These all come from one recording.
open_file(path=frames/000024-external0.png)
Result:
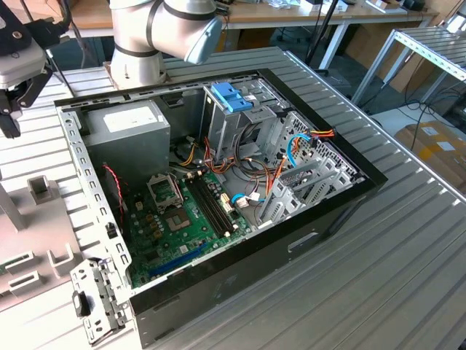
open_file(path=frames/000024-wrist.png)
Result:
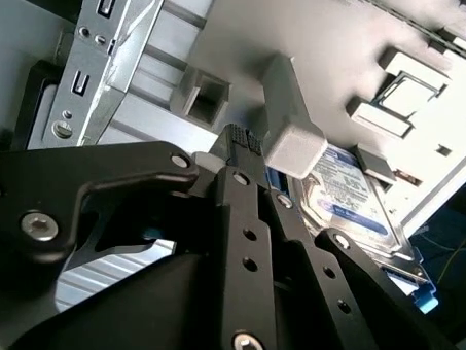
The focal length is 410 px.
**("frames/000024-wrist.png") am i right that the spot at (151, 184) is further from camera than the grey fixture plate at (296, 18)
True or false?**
False

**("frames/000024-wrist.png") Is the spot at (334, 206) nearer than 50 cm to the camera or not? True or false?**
True

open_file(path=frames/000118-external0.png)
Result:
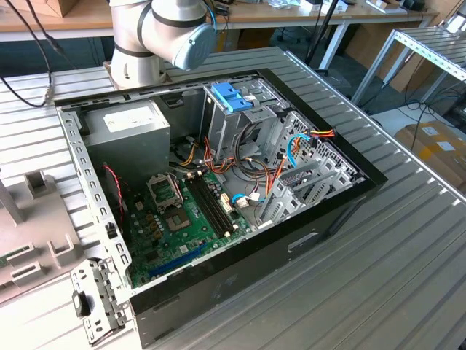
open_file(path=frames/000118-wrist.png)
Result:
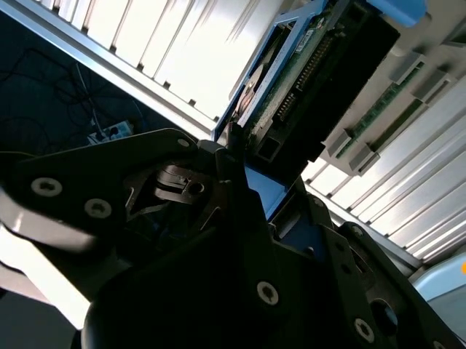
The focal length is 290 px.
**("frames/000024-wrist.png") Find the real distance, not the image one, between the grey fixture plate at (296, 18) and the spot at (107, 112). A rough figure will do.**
Close to 17 cm.

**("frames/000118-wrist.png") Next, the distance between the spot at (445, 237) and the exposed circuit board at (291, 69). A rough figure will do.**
About 45 cm apart.

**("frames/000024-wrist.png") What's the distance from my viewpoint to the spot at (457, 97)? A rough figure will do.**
About 37 cm from the camera.

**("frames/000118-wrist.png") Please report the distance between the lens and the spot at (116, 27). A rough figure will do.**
It's roughly 35 cm from the lens.

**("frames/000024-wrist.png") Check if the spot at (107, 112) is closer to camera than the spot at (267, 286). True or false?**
False

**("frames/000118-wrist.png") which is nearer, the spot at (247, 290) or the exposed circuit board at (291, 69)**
That would be the spot at (247, 290).

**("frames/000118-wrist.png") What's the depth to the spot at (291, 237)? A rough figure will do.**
12 cm, roughly.

